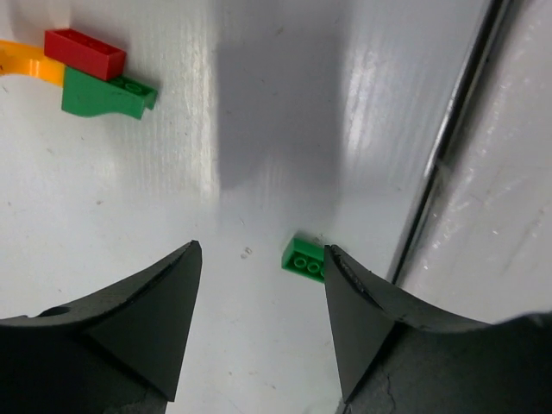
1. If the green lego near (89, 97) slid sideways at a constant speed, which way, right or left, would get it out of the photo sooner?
left
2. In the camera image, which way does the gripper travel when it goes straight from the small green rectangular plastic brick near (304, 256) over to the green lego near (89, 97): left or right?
left
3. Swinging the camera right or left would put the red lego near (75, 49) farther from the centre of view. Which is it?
right
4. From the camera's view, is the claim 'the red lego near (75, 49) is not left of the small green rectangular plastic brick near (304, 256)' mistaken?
yes
